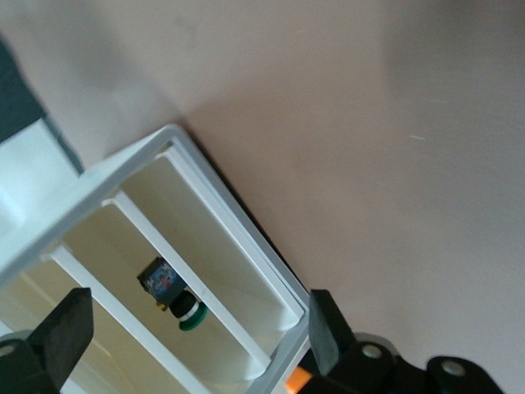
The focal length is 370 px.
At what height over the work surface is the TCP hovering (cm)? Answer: 13.6 centimeters.
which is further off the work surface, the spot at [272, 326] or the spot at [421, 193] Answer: The spot at [272, 326].
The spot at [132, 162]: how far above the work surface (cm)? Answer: 6.7 centimeters.
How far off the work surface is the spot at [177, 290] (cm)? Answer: 10.2 centimeters.
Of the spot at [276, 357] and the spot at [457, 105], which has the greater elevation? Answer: The spot at [276, 357].
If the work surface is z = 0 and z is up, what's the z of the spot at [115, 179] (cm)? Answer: 8.8 centimeters.
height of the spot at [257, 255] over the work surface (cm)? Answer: 1.8 centimeters.
